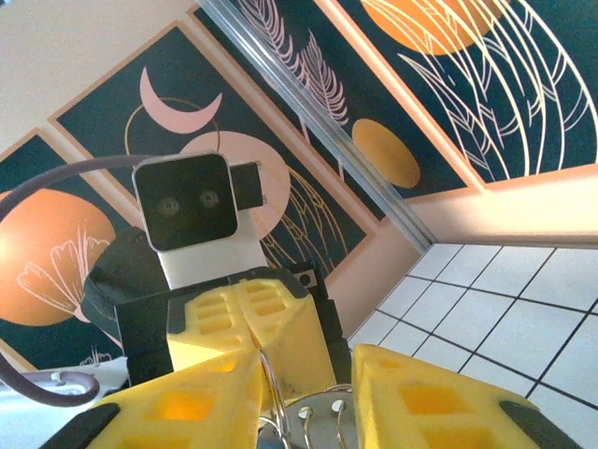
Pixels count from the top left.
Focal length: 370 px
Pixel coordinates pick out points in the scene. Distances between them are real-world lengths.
> Kindly provide the distance between pixel (81,117) and pixel (397,115). Roughly is fine. Reply in plain English.
The direct distance between pixel (81,117) and pixel (397,115) works out to 0.60 m.
> What's nearer the camera in this picture, pixel (583,135) or pixel (196,231)? Reply in plain English.
Between pixel (583,135) and pixel (196,231), the one that comes first in depth is pixel (196,231).
> Using depth, how far is pixel (268,238) from pixel (75,339)? Roughly is fine. Reply in plain English.
The direct distance between pixel (268,238) and pixel (75,339) works out to 0.43 m.
> Let me check the distance from pixel (442,309) to pixel (583,135). Roughly is fine. Reply in plain English.
Taking depth into account, pixel (442,309) and pixel (583,135) are 0.33 m apart.
> How much further from the lens than pixel (397,115) is pixel (268,238)? Roughly is fine. Reply in plain English.
The depth offset of pixel (268,238) relative to pixel (397,115) is 0.17 m.
> I want to know how far pixel (75,339) is from the camera. Roughly is fine. Reply in plain English.
By my estimate, pixel (75,339) is 0.71 m from the camera.
> Would you say pixel (442,309) lies more than 0.96 m from where the camera is? Yes or no?
no
> Depth to pixel (81,117), please. Roughly is fine. Reply in plain English.
The distance between the camera and pixel (81,117) comes out to 0.72 m.
